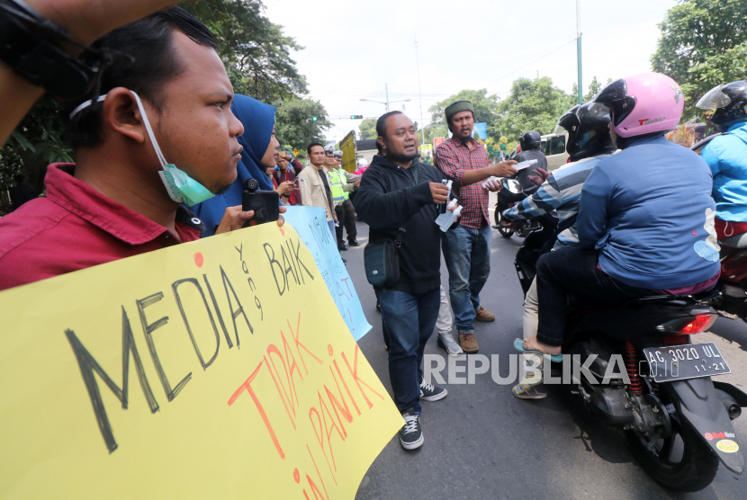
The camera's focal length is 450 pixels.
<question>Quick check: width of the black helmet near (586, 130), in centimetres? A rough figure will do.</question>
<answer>Approximately 22 cm.</answer>
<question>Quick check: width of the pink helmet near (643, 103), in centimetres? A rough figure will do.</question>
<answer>Approximately 21 cm.</answer>
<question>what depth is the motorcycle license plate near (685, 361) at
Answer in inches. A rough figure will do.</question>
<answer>Approximately 58 in.</answer>
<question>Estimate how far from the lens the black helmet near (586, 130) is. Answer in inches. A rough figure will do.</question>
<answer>Approximately 72 in.</answer>
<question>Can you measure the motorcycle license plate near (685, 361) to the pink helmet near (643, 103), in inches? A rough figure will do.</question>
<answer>Approximately 34 in.</answer>
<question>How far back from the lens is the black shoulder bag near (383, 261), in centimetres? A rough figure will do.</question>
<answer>Approximately 179 cm.</answer>
